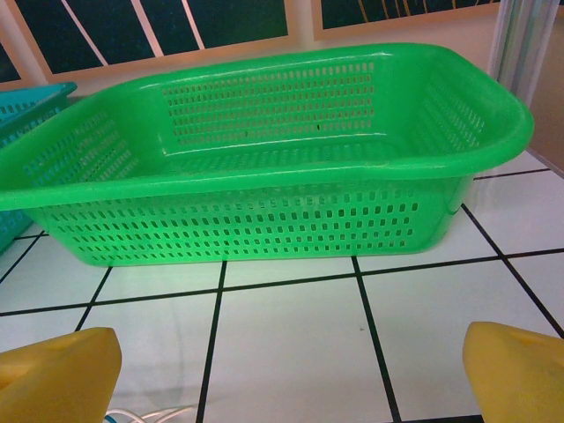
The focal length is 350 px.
Quick sanity check: is the green basket near x=339, y=152 closer than 500 millimetres to the end effector tips?
1) Yes 2) No
1
How big a vertical shift, in the gripper's frame, aims the gripper at the light blue basket near x=49, y=96?
1) 21 millimetres up 2) 21 millimetres down
1
How far to the left or right of where the gripper is pointing is the light blue basket near x=49, y=96?
1) 254 millimetres left 2) 254 millimetres right
1
What is the remaining forward travel for the fingers to reach the light blue basket near x=49, y=96?
1) 221 millimetres 2) 321 millimetres
2
